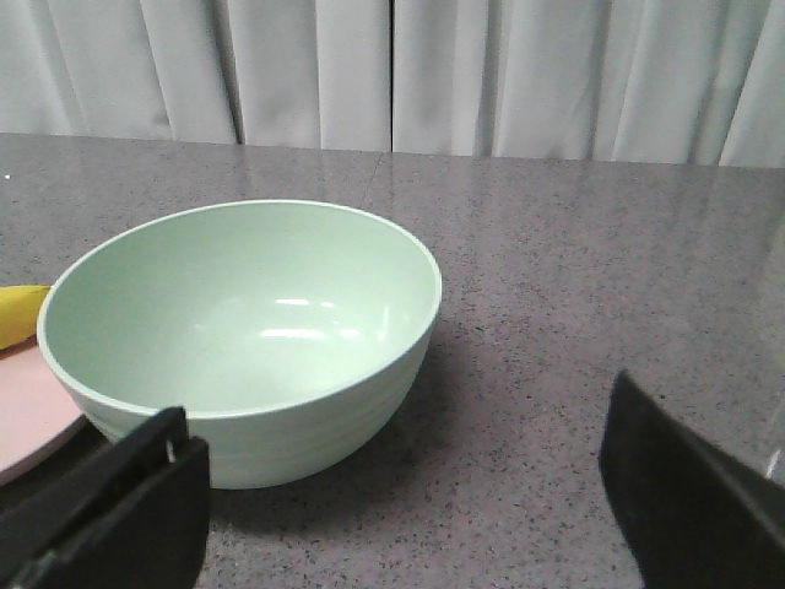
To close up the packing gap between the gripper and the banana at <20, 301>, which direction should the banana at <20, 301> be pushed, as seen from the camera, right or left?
right
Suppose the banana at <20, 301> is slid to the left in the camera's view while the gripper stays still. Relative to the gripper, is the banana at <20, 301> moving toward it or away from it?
away from it
